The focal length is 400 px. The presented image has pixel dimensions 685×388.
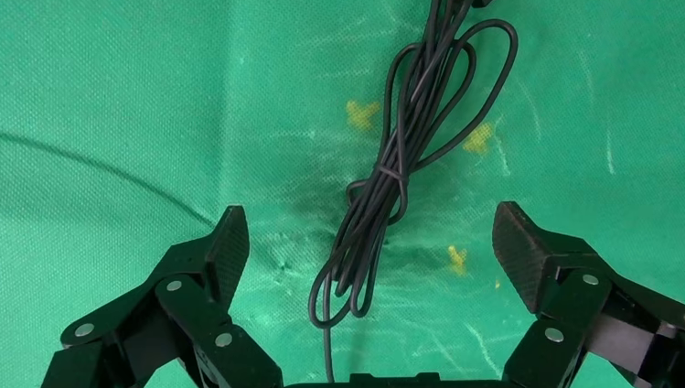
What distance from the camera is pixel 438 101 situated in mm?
166

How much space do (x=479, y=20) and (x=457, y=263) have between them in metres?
0.114

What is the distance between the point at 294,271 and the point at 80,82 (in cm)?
11.8

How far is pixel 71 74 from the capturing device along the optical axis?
15.4 centimetres

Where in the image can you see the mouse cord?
[402, 174]

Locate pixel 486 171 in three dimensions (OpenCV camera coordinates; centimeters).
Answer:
(6.9, -1.1, 19.0)

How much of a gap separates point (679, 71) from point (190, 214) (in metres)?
0.242

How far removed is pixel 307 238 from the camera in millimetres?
185

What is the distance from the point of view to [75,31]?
151mm

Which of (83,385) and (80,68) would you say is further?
(80,68)

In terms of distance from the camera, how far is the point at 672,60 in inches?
7.52

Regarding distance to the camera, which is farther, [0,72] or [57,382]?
[0,72]

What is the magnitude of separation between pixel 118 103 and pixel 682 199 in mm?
279

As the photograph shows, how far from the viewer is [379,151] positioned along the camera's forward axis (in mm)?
175

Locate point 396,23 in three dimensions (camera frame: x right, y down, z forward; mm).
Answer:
(23, -72, 168)

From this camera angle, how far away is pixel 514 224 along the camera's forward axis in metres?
0.134

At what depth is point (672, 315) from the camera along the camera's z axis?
0.296ft

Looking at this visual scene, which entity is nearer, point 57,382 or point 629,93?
point 57,382
